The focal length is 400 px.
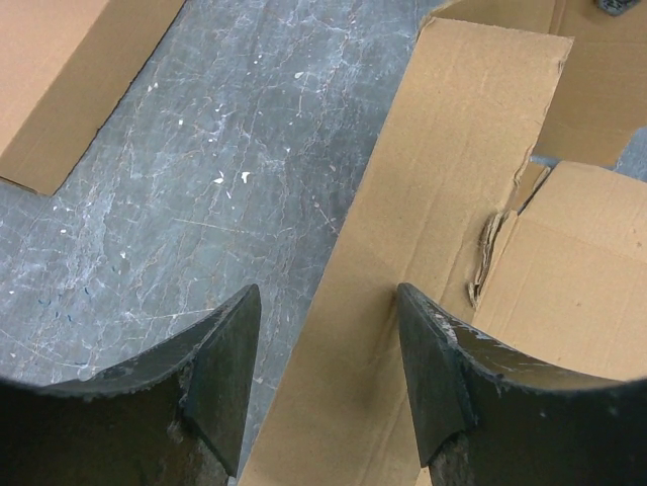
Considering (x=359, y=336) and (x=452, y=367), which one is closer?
(x=452, y=367)

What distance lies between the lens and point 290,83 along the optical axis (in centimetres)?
37.5

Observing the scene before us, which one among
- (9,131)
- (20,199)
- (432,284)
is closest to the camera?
(432,284)

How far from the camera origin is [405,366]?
0.13m

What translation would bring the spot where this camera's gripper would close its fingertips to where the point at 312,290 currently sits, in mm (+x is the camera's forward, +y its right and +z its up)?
(183, -12, -21)

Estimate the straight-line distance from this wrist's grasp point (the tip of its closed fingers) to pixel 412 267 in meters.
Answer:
0.04

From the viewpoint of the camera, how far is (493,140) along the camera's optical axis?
0.507ft

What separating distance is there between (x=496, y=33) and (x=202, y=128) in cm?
28.9

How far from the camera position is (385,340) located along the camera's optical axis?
0.15m

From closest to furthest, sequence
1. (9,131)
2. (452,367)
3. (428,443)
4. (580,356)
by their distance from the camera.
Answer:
(452,367) → (428,443) → (580,356) → (9,131)

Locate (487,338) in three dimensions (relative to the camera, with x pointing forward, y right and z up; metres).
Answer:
(0.093, 0.037, -0.023)

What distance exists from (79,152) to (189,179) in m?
0.12

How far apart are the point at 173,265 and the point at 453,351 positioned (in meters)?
0.32

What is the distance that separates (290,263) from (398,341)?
197 millimetres

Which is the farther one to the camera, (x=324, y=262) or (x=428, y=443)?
(x=324, y=262)

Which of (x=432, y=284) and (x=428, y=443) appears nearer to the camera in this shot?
(x=428, y=443)

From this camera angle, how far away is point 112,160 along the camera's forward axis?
1.251ft

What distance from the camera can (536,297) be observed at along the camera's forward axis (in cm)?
30.9

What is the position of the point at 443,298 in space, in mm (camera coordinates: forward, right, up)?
(150, 43, -21)

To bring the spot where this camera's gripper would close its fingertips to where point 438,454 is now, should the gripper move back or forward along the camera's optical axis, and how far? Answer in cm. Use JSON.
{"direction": "back", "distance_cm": 5.5}

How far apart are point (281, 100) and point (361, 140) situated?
0.09m

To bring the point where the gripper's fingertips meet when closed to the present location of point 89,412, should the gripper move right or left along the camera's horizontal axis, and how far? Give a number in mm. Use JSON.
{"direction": "left", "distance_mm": 26}

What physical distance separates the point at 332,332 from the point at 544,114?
0.12 m

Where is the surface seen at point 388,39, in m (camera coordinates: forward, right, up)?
(0.372, 0.056, 0.192)

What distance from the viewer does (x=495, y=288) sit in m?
0.31

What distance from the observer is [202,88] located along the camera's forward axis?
0.39 m

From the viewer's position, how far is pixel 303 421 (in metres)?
0.16
